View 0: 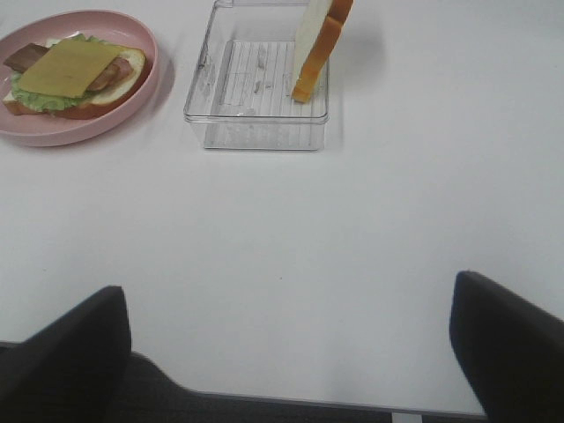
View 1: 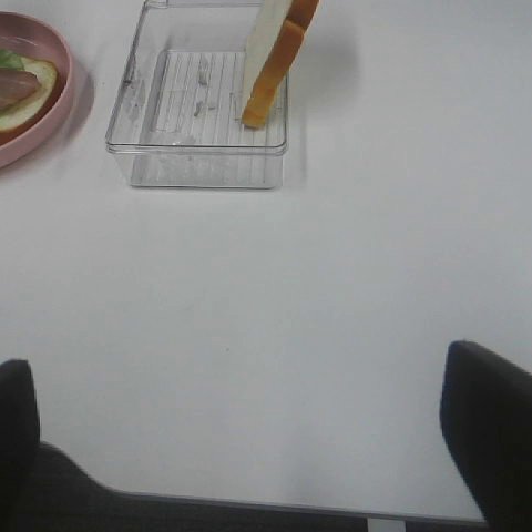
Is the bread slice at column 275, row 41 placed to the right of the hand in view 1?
Yes.
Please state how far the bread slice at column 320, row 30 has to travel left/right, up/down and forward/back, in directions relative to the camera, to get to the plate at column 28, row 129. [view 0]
Left 11.4 inches, down 3.1 inches and forward 2.5 inches.
